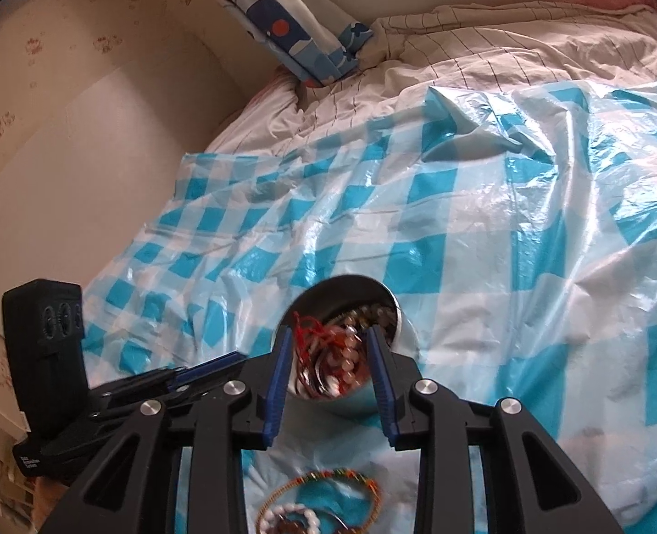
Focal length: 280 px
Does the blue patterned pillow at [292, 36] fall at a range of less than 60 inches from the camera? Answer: yes
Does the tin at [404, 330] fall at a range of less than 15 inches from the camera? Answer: yes
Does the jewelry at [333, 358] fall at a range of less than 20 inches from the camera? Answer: yes
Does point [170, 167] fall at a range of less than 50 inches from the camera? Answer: yes
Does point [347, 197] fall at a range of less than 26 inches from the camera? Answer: yes
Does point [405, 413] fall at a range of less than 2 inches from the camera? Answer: no
